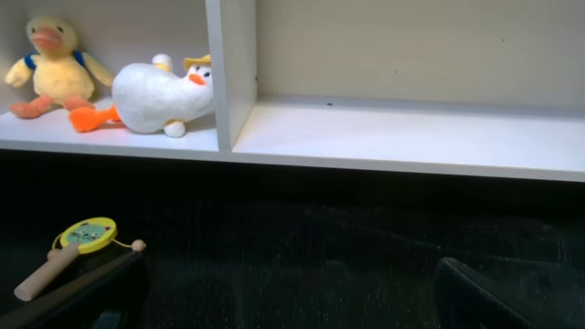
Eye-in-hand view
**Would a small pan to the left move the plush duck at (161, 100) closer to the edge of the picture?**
No.

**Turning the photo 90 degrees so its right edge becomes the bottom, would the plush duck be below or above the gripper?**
Above.

